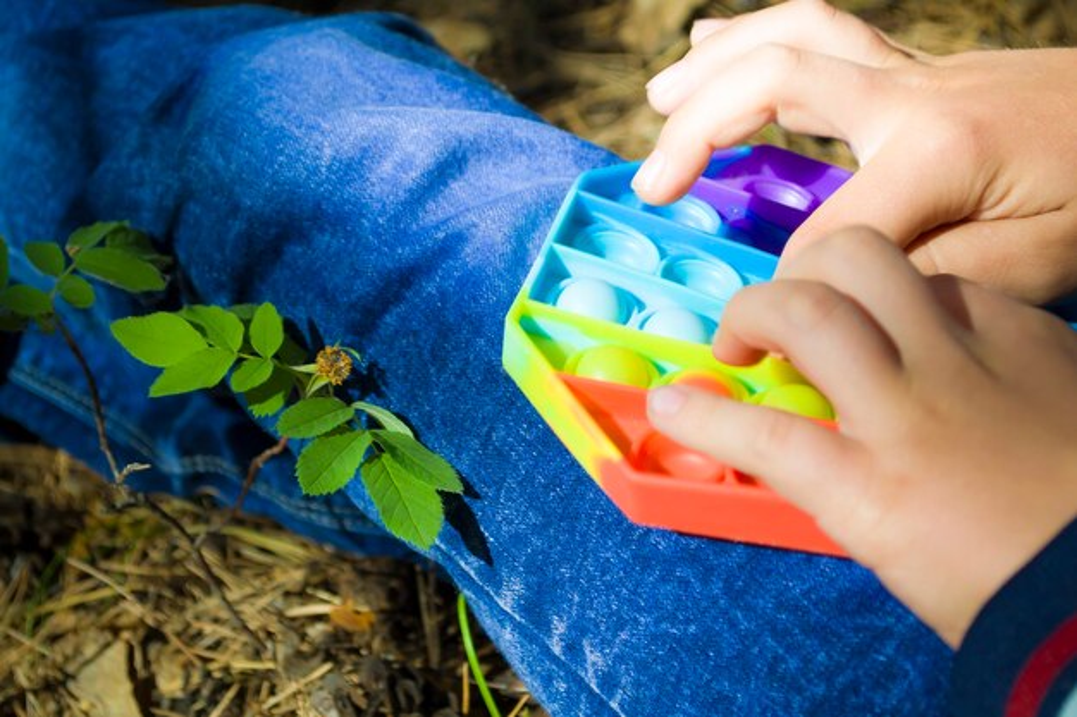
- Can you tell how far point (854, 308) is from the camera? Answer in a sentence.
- Relative to the camera, point (854, 308) sits at a depth of 388 millimeters.
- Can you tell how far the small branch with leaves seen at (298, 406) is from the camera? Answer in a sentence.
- Relative to the camera, the small branch with leaves seen at (298, 406) sits at a depth of 456 millimeters.
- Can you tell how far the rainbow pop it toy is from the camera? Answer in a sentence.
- Relative to the camera, the rainbow pop it toy sits at a depth of 466 millimeters.
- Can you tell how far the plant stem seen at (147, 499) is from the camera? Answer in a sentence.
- Relative to the camera, the plant stem seen at (147, 499) sits at a depth of 510 millimeters.
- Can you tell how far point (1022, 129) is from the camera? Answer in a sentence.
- Relative to the camera, point (1022, 129) sits at a depth of 454 millimeters.
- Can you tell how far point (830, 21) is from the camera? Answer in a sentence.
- Relative to the camera, point (830, 21) sits at a depth of 494 millimeters.
